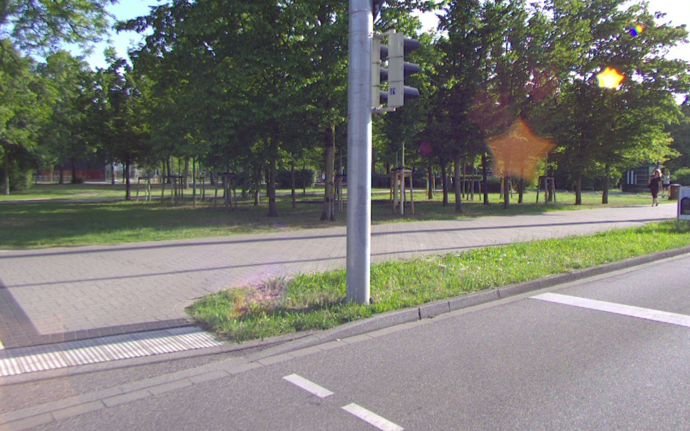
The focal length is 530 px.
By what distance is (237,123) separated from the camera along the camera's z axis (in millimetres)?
14429

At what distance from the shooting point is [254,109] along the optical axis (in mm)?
12065

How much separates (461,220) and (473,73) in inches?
244

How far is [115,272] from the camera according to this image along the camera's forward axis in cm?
731

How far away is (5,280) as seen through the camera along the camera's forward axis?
22.1ft

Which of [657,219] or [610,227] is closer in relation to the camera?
[610,227]

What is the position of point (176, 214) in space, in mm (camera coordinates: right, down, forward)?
(-5310, -44, 16692)

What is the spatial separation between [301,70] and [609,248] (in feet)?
25.5

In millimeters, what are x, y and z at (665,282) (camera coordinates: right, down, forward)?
(4650, 927, 7657)

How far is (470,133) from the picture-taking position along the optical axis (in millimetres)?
17537

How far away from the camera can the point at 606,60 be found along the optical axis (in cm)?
2303

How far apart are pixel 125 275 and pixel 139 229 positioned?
489 cm

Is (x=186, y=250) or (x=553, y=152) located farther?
(x=553, y=152)

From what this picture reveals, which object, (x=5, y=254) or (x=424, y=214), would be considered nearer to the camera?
(x=5, y=254)

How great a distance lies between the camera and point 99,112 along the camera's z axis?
2800cm

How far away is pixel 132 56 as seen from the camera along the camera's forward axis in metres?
12.7

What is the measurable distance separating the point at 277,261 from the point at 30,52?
15.5m

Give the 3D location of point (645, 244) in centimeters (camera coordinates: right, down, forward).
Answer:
(640, 59, 1118)

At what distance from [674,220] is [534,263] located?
31.9ft

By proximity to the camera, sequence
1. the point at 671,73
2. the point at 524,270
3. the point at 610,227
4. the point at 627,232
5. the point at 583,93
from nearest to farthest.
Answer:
the point at 524,270 → the point at 627,232 → the point at 610,227 → the point at 583,93 → the point at 671,73

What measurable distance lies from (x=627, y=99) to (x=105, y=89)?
1097 inches

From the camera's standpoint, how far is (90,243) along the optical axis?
9684mm

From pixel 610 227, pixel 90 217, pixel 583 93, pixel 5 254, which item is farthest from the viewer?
pixel 583 93
